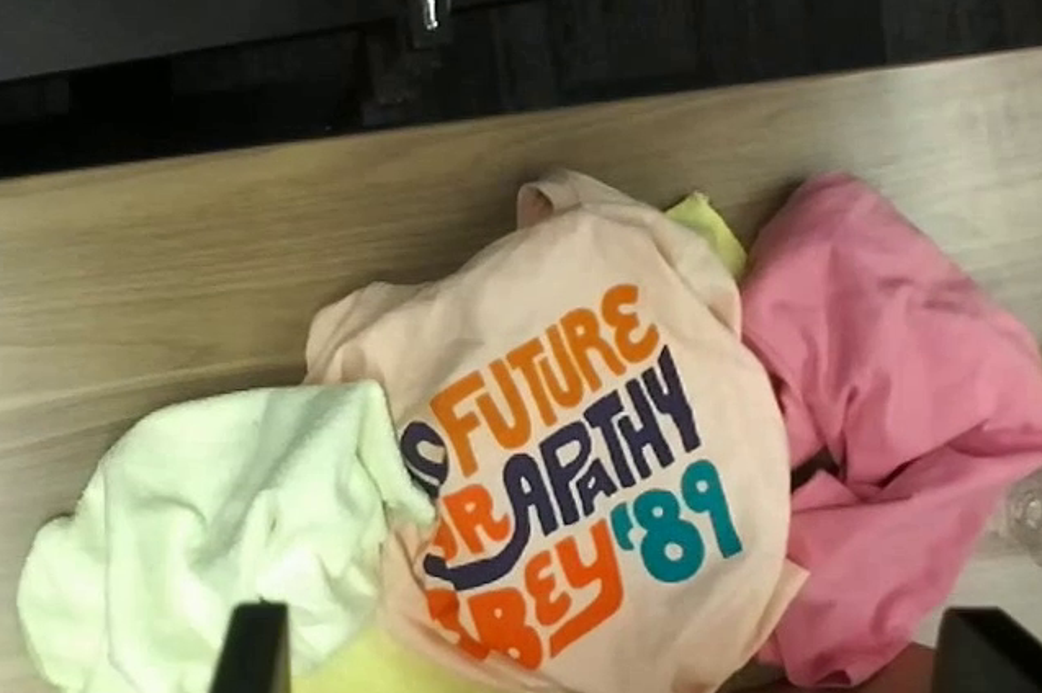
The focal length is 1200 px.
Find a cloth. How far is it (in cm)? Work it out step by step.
Pixel: (925, 415)
Endpoints: (896, 211), (919, 620)
Size in the image = √((919 - 896)² + (620 - 211)²) = 410 px
Actual size ≈ 24.6 cm
Depth = focal length × actual size / size in the image = 1200 × 24.6 / 410 = 72.0 cm
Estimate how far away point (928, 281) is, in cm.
66.1
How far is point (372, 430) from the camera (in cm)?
57.3
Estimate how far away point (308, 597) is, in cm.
55.6
